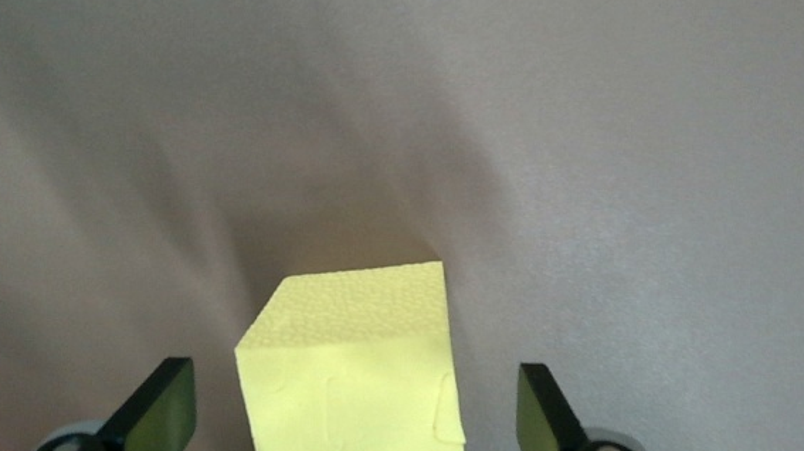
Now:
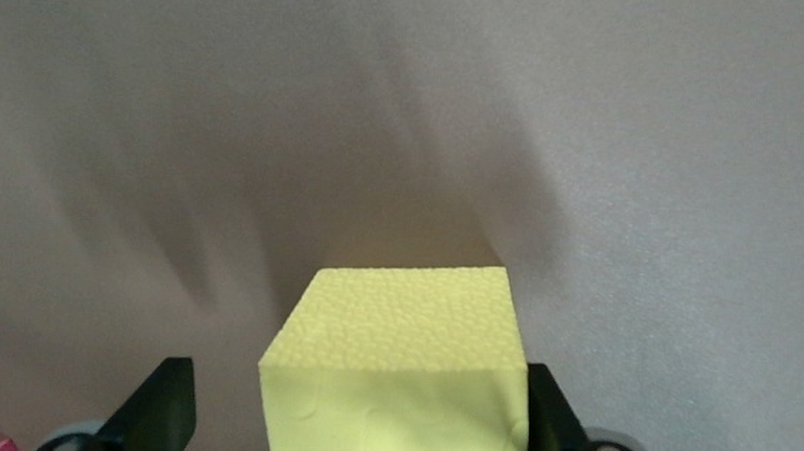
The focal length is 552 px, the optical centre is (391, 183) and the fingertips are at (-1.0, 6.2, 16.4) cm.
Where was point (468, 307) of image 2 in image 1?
[407, 293]
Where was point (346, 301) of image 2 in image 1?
[307, 298]
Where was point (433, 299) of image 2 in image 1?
[379, 291]
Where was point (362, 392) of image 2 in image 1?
[321, 365]
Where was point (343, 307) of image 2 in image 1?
[305, 303]
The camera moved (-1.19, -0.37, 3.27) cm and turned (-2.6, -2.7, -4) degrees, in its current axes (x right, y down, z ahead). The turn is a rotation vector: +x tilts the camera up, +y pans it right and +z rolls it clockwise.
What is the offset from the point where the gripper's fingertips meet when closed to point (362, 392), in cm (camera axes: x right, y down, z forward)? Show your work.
In image 1: (321, 365)
Lens distortion: small
Without the rotation = (321, 365) rotated by (2.6, 2.7, 4) degrees = (337, 332)
Shift in y = 332 - 392 = -60 px
Pixels from centre = 332 - 183 = 149 px
Depth = (focal length * move down - pixels from centre * move ahead) / shift = (552 * (-0.37) - 149 * 3.27) / (-60) = (-204.24 - 487.23) / (-60) = -691.47 / (-60) = 11.5 cm
Right of the camera = (x - centre x) * depth / focal length = (362 - 391) * 11.5 / 552 = -0.6 cm
Down from the camera = (y - centre y) * depth / focal length = (392 - 183) * 11.5 / 552 = 4.4 cm
From the fingertips = (right, down, depth) - fingertips = (-0.6, 4.4, 11.5) - (-1.0, 6.2, 16.4) = (0.4, -1.8, -4.9) cm
Between the fingers? no
